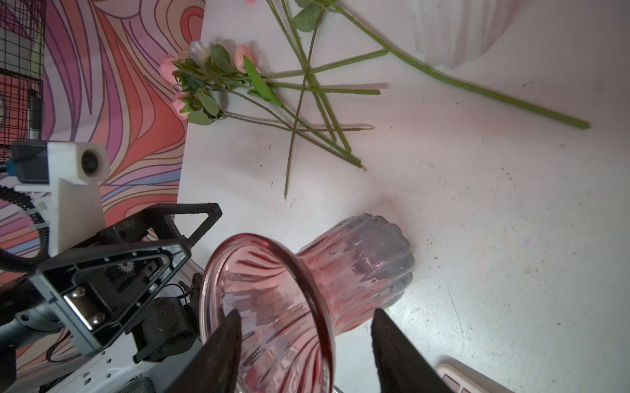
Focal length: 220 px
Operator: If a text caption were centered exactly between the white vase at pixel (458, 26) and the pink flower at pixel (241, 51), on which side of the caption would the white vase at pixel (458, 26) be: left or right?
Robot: right
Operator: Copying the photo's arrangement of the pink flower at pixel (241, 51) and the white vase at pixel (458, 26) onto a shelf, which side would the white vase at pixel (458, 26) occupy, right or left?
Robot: right
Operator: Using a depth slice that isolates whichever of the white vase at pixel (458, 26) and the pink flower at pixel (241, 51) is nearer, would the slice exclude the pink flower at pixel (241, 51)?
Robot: yes
